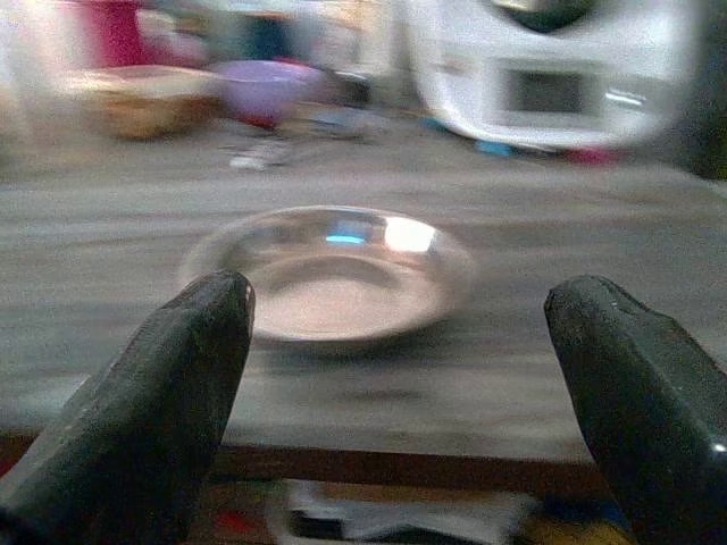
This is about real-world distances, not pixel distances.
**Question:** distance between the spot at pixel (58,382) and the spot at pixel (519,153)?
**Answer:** About 49.2 cm apart.

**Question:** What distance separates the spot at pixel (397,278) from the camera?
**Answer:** Somewhere near 27.0 cm.

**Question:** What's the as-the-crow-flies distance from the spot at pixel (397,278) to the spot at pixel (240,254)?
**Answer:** Just about 9.5 cm.

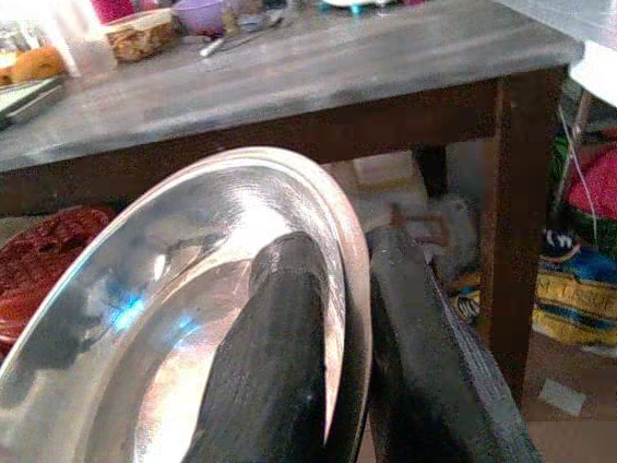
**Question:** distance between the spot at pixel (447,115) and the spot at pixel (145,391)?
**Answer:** About 41.9 cm apart.

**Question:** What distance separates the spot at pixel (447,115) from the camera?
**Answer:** Somewhere near 47.7 cm.

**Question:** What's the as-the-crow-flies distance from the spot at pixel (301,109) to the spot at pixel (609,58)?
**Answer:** Just about 27.6 cm.

